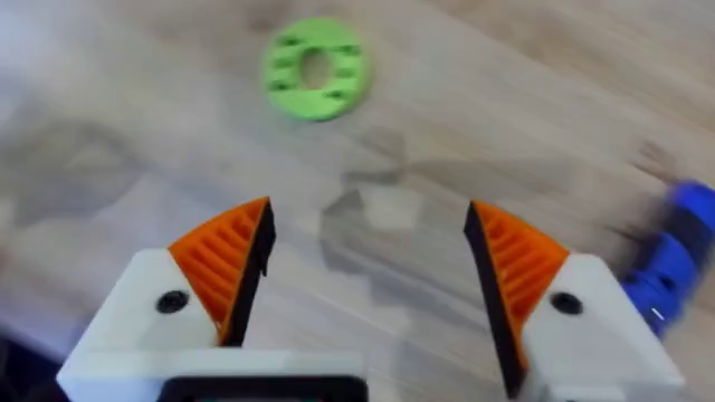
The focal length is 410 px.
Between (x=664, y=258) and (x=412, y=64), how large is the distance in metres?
0.27

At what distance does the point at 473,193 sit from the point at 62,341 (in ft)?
1.40

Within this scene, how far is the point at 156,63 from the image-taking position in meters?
0.39

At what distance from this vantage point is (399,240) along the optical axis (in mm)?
385

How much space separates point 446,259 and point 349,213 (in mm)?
101

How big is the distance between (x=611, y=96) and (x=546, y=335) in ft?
1.12

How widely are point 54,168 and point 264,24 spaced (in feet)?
0.82

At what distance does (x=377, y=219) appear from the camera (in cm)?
38.6

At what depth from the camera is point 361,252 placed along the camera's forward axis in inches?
15.25

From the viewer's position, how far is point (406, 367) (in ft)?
1.27

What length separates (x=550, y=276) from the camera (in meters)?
0.13

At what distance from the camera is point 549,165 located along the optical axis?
376 millimetres

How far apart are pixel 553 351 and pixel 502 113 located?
1.012 ft

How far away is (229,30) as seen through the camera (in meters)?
0.39

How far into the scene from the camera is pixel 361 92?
0.38 m

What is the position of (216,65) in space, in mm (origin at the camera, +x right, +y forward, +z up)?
(-140, 391, 124)

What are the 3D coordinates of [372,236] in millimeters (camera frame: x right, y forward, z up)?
(10, 386, -39)

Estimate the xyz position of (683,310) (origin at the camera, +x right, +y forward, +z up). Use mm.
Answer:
(293, 373, -107)
